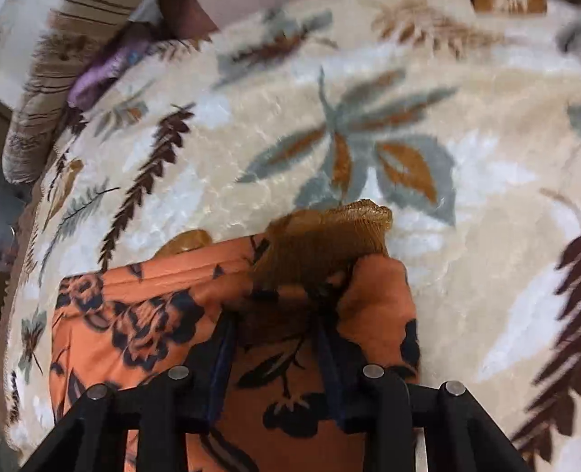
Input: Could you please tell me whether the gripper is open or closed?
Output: The gripper is open, with a gap between its two black fingers.
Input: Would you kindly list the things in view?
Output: Orange and black floral fabric, cream leaf-patterned fabric, black gripper fingers
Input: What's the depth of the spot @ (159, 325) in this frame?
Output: around 12.3 cm
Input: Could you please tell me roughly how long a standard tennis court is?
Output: About 23.8 metres (78 feet)
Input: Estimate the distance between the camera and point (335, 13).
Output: around 24.5 cm
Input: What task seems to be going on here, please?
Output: Handling or folding fabric
